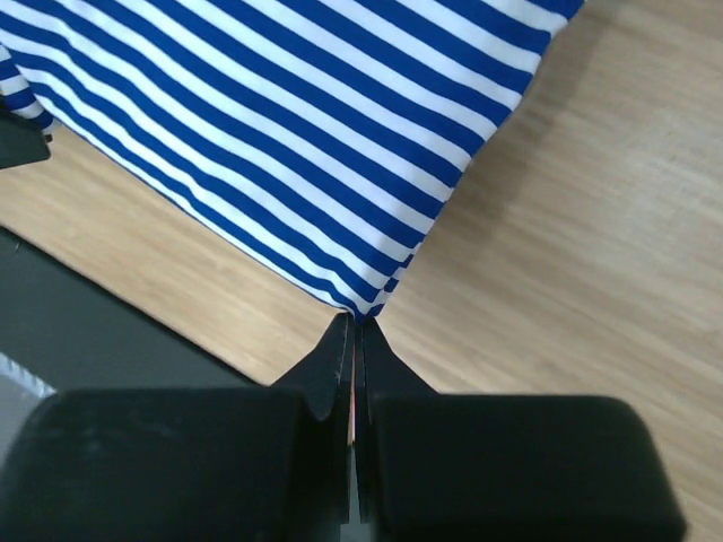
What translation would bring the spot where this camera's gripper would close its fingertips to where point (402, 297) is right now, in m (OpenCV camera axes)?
(0.018, -0.007, 0.026)

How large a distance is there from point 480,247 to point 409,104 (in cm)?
5.8

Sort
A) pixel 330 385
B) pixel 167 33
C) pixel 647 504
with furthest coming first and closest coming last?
1. pixel 167 33
2. pixel 330 385
3. pixel 647 504

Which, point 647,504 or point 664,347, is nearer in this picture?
point 647,504

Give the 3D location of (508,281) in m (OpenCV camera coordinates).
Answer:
(0.052, 0.004, 0.157)

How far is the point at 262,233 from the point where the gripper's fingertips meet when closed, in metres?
0.044

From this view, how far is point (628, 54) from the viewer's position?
118mm

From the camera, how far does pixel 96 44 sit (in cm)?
14.6

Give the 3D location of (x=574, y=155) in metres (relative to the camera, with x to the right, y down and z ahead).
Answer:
(0.064, -0.035, 0.133)

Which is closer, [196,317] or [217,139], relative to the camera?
[217,139]

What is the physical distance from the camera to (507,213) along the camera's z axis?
0.147m

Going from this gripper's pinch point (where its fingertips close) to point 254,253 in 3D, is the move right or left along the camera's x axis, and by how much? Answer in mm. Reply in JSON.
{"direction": "left", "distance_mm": 36}

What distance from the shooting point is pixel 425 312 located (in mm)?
175

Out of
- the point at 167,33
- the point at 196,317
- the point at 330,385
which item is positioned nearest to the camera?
the point at 330,385

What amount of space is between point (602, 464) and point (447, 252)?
132 mm

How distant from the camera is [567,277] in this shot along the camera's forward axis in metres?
0.149

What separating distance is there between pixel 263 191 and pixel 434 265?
0.219 ft

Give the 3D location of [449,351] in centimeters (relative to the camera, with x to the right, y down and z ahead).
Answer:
(3.5, 3.3, 17.9)

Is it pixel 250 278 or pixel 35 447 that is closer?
pixel 35 447

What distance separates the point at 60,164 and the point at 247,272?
11.1cm

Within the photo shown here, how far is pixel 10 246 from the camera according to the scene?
254 mm

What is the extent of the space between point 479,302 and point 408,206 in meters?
0.056

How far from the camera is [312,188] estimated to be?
139 mm

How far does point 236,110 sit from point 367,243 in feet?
0.198

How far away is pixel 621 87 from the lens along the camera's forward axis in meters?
0.121

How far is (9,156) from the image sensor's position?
15.9 cm

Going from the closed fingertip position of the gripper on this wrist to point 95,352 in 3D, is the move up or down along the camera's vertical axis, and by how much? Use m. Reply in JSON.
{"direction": "down", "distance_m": 0.032}
